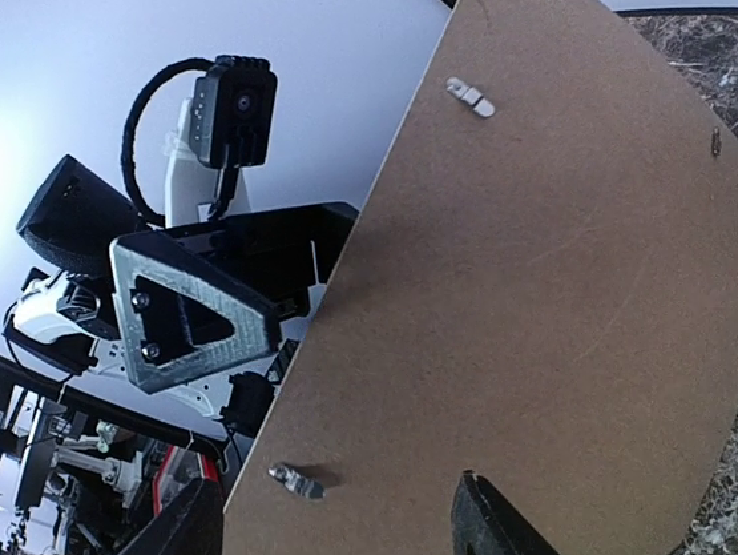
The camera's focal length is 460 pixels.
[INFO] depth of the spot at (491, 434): 17 centimeters
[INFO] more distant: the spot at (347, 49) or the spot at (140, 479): The spot at (140, 479)
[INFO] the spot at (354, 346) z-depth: 16 centimeters
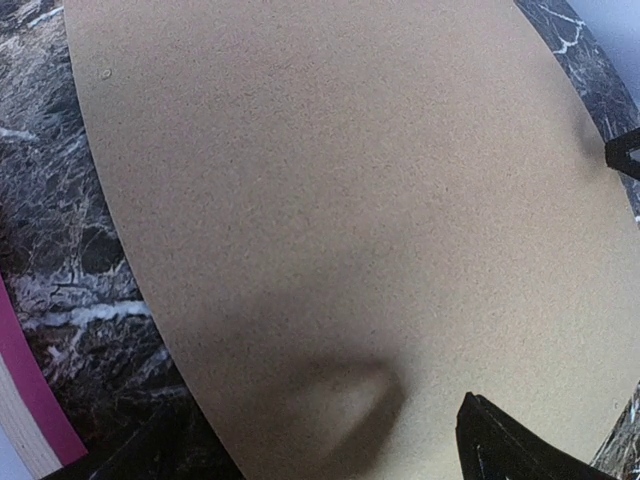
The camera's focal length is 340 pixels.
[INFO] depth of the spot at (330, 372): 11 centimeters
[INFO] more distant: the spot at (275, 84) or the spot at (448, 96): The spot at (448, 96)
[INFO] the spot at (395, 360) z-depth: 12 centimeters
